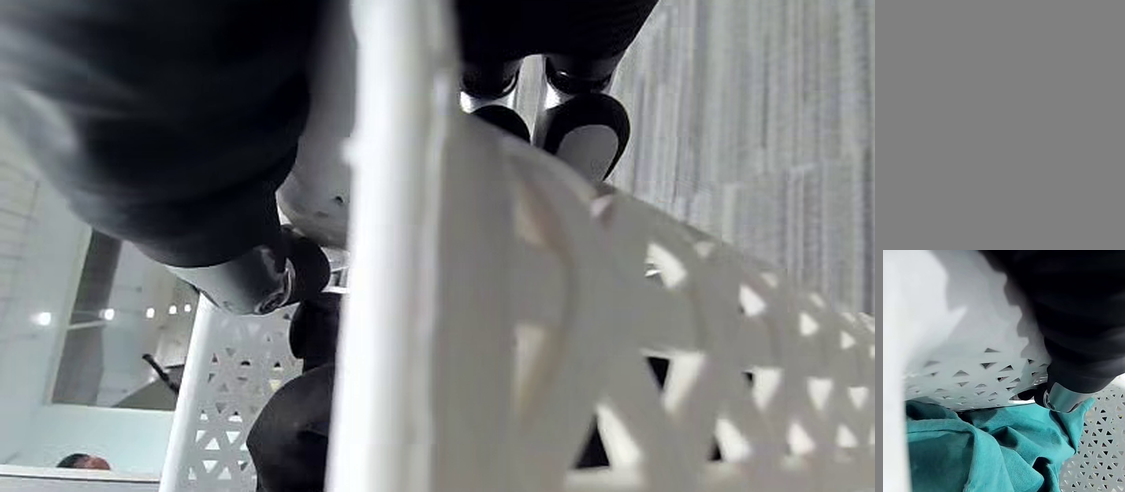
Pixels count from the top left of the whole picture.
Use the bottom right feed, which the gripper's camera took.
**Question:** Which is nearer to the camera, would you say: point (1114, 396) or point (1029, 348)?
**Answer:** point (1029, 348)

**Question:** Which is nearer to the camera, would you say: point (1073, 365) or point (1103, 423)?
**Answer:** point (1073, 365)

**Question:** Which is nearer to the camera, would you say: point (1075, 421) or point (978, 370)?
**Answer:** point (978, 370)

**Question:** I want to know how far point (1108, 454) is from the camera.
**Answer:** about 18.9 centimetres

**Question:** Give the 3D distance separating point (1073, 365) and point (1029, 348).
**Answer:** about 2.0 centimetres

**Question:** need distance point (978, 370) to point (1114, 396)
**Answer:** about 20.4 centimetres

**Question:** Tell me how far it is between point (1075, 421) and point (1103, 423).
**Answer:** about 6.6 centimetres

